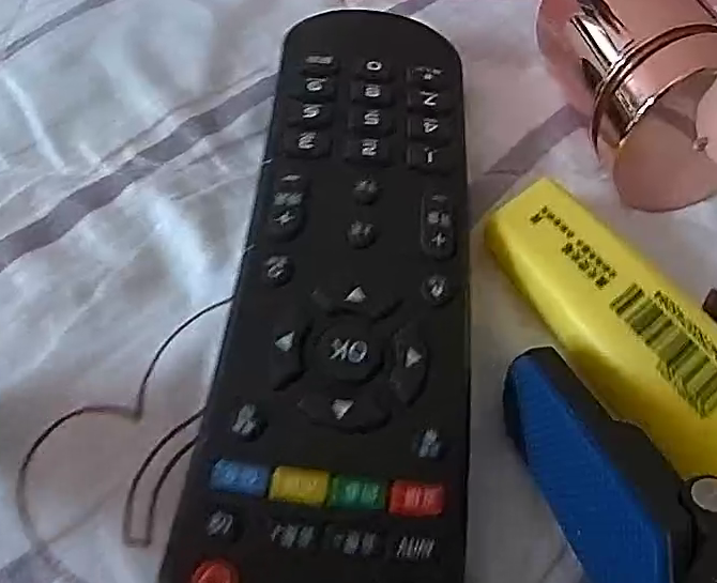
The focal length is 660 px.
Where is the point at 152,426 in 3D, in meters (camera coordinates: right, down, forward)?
(-0.034, 0.024, 0.109)

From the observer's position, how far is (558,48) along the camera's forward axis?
0.15 m

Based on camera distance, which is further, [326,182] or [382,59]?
[382,59]

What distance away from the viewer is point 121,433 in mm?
107

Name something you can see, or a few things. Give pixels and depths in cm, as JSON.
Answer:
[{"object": "black remote", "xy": [338, 350], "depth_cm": 10.6}, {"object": "yellow highlighter", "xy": [659, 328], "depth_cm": 11.1}, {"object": "striped cloth", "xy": [71, 189], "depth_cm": 13.6}, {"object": "rose-gold tin", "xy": [659, 82], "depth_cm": 12.0}]

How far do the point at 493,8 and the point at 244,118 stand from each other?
91 millimetres

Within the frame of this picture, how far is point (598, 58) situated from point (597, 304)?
0.180ft

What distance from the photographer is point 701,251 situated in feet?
0.45

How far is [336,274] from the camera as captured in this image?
0.372 ft

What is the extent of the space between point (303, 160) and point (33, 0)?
0.416 feet

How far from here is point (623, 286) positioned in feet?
0.39

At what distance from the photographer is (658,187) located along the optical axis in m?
0.14

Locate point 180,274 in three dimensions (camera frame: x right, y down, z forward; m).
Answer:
(-0.035, -0.003, 0.126)

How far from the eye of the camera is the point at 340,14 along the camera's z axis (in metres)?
0.15

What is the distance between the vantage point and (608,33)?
13.1 centimetres

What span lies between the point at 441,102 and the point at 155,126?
6.7cm

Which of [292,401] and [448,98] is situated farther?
[448,98]

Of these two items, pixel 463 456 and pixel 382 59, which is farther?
pixel 382 59
